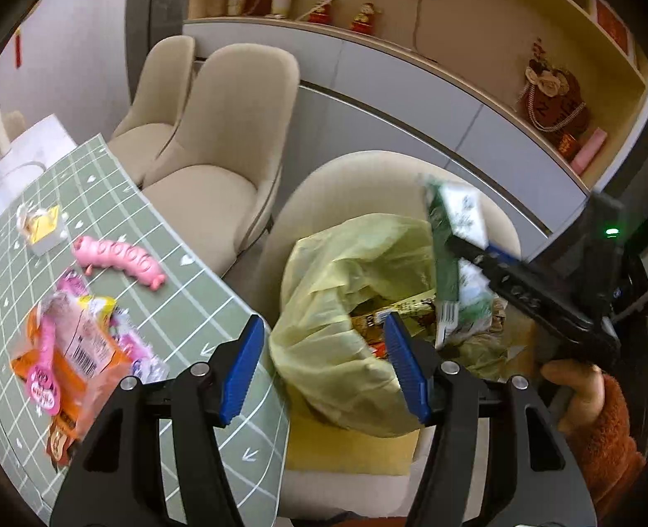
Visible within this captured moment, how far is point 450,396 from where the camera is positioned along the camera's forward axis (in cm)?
6.2

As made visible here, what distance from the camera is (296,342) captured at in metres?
0.20

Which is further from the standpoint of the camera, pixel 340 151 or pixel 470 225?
pixel 340 151

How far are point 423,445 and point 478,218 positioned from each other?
51.7 centimetres

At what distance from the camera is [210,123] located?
691 mm

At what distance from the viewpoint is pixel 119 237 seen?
0.820 feet

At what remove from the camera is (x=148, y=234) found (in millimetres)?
265

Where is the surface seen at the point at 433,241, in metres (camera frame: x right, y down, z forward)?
(0.102, -0.020, 0.221)

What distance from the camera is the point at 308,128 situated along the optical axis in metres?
0.79

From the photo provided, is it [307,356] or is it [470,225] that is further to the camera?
[470,225]

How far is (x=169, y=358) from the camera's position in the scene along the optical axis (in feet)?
0.66

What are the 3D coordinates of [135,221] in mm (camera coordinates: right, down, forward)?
(-252, -54, 268)

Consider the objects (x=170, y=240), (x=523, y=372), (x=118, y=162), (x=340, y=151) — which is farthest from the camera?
(x=340, y=151)

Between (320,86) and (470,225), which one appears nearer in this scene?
(470,225)

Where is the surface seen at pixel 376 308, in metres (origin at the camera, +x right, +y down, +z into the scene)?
(0.061, 0.053, 0.290)

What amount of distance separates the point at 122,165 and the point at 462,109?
1.21 m

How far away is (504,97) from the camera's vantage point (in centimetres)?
57.2

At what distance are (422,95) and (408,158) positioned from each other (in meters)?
0.44

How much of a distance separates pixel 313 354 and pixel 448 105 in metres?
0.68

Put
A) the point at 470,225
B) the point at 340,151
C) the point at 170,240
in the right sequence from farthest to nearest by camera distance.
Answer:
the point at 340,151 → the point at 170,240 → the point at 470,225

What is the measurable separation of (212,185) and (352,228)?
2.333 ft

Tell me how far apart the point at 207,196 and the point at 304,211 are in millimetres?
627

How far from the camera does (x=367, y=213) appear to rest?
0.29 meters
